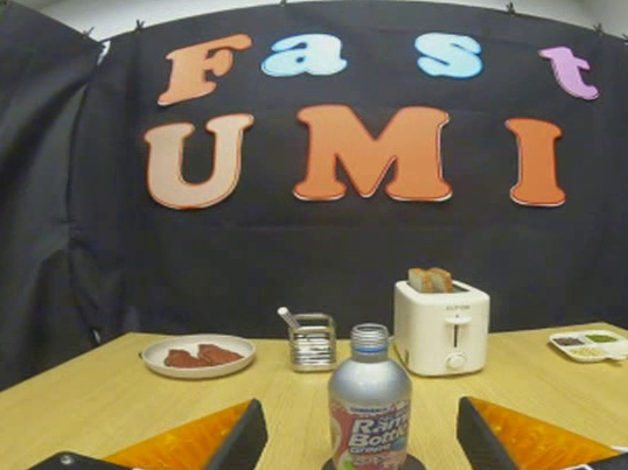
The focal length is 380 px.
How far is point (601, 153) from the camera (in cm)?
86.3
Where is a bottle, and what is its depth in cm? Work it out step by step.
Pixel: (369, 383)
Opposite edges: (329, 405), (410, 405)
Span in the image = 410 − 329 = 81 px
Physical span ≈ 6.5 cm
Distance from the camera = focal length × physical span / span in the image = 380 × 6.5 / 81 = 30.5 cm
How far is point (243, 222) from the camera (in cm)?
93.7
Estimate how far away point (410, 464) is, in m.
0.352
